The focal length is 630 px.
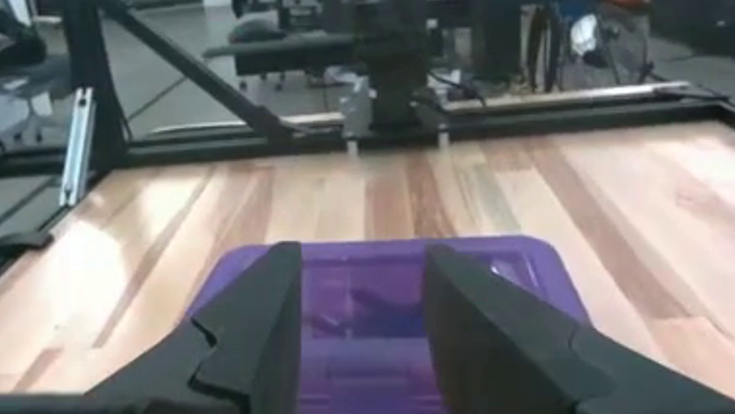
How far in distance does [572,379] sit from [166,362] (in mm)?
40

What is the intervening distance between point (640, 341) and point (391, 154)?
394 mm

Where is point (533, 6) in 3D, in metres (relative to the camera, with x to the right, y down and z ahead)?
(0.310, -0.378, 1.200)

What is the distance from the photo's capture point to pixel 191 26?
4.314 meters

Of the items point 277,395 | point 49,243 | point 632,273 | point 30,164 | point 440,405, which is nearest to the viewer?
point 277,395

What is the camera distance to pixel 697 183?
0.598 m

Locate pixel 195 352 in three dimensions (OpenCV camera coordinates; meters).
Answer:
(-0.018, 0.015, 0.066)

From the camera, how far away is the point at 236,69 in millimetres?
1227

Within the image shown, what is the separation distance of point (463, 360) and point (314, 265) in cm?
32.7

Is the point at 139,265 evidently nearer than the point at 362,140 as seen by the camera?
Yes

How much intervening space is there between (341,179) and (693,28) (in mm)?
4677

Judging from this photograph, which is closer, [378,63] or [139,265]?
[139,265]

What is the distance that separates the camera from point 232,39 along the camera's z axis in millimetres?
1231

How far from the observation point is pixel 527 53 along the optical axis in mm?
1564

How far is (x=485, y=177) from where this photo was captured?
65.5 centimetres

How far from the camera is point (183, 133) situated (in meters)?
0.851

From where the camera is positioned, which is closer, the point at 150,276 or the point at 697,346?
the point at 697,346

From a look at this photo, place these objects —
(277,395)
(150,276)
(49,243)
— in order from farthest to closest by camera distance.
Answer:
(49,243) > (150,276) > (277,395)

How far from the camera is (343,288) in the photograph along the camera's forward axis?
0.413 m

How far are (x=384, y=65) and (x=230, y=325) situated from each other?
68.2cm

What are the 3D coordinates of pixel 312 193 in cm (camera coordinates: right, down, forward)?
(-5.9, -1.5, 65.4)

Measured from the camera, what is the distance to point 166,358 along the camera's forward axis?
0.065m

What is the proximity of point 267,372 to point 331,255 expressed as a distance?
34.7 cm
